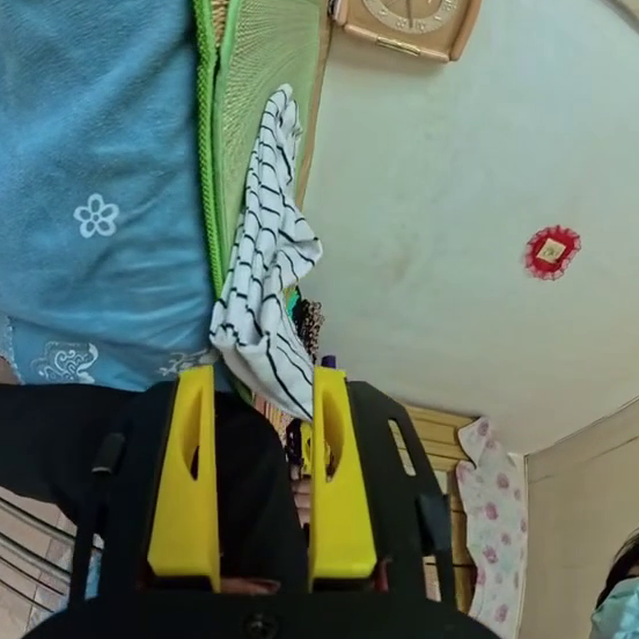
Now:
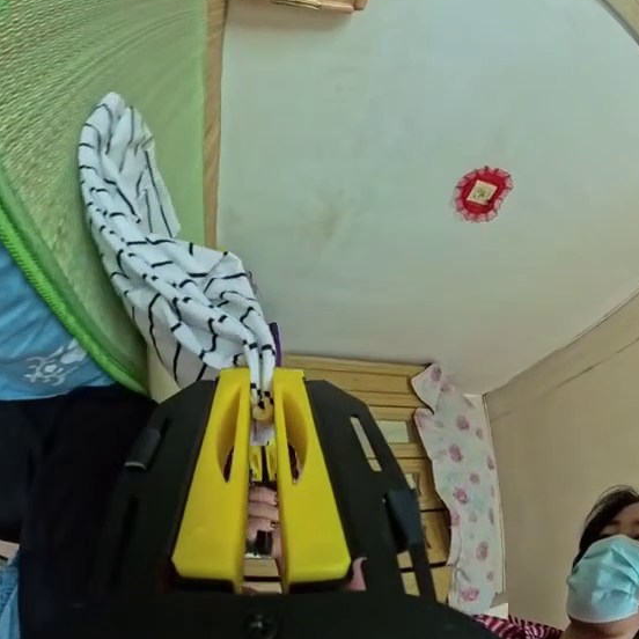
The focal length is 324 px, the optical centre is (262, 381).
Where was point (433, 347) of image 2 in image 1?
[484, 401]
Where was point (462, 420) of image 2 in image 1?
[502, 478]
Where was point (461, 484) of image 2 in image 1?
[492, 543]
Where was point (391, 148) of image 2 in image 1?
[471, 199]
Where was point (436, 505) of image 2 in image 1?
[465, 561]
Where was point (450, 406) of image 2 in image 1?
[493, 463]
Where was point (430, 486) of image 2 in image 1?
[461, 542]
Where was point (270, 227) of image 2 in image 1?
[341, 263]
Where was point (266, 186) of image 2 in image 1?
[343, 223]
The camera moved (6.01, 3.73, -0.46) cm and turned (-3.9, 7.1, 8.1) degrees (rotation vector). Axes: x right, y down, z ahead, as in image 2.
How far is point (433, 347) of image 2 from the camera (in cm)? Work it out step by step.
Match in image 1: (484, 401)
Lens distortion: too large to triangulate
Depth ≈ 206.7 cm
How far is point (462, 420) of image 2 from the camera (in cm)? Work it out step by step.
Match in image 1: (502, 478)
Lens distortion: too large to triangulate
Depth ≈ 202.7 cm
